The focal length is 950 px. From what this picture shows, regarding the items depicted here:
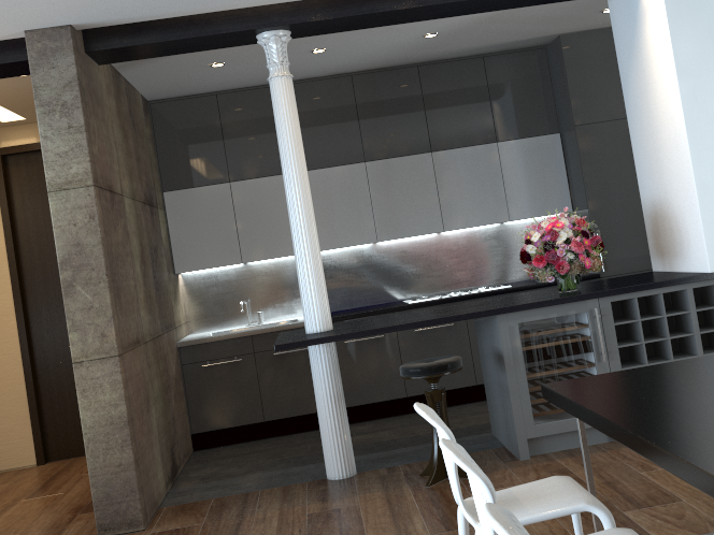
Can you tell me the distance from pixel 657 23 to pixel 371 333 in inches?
106

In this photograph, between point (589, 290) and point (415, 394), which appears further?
point (415, 394)

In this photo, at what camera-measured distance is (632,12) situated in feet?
20.8

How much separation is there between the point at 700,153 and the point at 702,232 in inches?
19.5

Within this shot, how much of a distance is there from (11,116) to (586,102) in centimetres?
498

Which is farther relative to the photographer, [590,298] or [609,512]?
[590,298]

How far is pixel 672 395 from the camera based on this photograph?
332cm

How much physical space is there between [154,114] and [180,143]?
1.11 ft

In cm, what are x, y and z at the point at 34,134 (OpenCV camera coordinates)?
(-285, -118, 850)

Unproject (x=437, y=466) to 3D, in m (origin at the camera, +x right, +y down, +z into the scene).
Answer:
(0.47, 1.16, 5.64)

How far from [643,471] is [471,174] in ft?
12.7

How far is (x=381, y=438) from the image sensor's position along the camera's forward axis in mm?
7205

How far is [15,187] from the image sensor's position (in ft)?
28.2

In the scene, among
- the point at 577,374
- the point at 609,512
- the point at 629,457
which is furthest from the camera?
the point at 577,374

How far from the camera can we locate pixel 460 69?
8437mm

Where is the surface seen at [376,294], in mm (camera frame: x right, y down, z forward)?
(185, 249, 8784)

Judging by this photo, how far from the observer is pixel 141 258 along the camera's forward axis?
6.85m

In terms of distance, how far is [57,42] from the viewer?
5616mm

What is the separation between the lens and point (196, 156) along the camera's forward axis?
8.33m

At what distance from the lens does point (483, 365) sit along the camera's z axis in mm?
6631

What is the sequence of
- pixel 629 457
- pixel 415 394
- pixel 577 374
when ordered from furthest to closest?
pixel 415 394 → pixel 577 374 → pixel 629 457

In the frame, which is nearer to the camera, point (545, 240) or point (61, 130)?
point (61, 130)

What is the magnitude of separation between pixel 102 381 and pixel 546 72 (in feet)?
16.1
